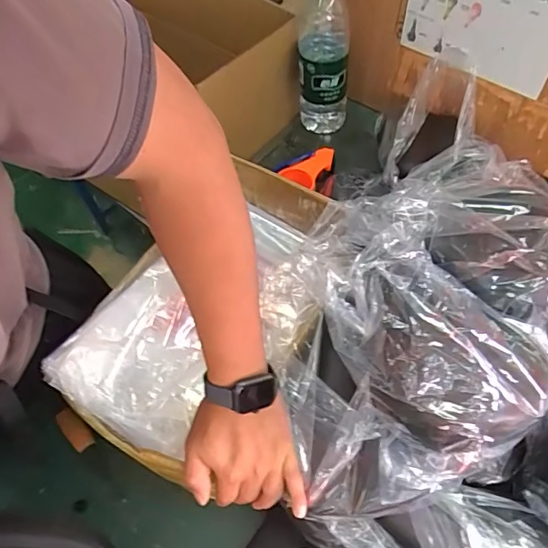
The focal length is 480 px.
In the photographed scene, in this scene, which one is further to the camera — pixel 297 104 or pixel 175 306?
pixel 297 104

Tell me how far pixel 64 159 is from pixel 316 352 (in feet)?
1.105

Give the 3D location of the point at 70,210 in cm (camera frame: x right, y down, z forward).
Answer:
(-73.5, -22.8, 181.8)

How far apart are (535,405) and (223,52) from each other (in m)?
1.058

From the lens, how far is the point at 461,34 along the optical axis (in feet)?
2.658

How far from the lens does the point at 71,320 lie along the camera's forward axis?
70.8cm

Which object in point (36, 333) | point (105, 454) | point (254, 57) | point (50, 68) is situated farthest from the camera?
point (254, 57)

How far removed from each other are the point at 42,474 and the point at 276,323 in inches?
15.78

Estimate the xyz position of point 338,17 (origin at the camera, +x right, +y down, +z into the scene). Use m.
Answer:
(0.117, -0.454, 0.867)

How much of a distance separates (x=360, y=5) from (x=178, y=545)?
36.58 inches

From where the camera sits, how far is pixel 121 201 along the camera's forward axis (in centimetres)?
133.7

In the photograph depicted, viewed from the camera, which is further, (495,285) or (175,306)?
(175,306)

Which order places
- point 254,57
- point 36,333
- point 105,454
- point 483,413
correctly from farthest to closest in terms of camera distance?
point 254,57 → point 105,454 → point 36,333 → point 483,413

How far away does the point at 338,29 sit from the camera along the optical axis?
881mm

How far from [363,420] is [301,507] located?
4.54 inches

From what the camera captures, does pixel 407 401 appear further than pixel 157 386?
No

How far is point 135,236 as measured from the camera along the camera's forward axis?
1796 mm

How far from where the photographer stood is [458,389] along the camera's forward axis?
39.2 centimetres

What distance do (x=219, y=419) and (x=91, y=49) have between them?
0.343m

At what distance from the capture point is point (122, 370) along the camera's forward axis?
697 millimetres

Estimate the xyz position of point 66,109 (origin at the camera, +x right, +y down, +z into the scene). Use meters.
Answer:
(-0.111, -0.088, 0.273)

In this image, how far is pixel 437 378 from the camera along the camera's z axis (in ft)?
1.290

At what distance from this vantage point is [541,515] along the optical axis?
524 millimetres
